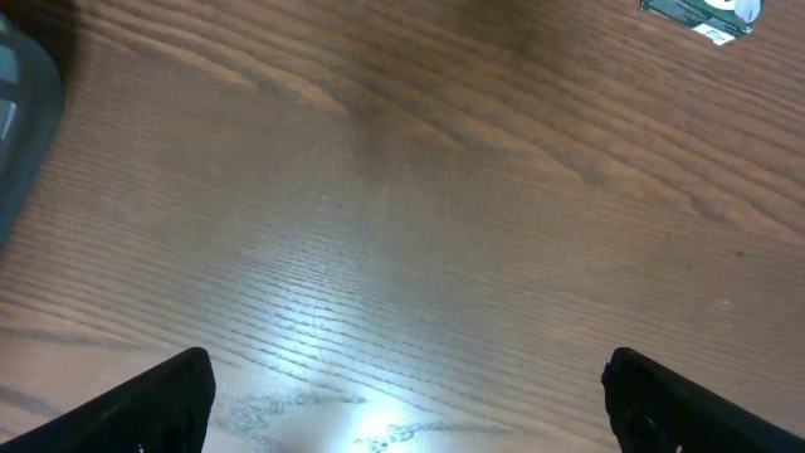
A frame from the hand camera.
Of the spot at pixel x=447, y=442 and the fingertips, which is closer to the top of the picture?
the fingertips

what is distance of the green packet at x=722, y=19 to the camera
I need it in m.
0.248

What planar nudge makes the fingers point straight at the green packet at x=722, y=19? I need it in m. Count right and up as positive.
[0.195, 0.078]

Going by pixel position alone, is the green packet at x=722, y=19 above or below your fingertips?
above

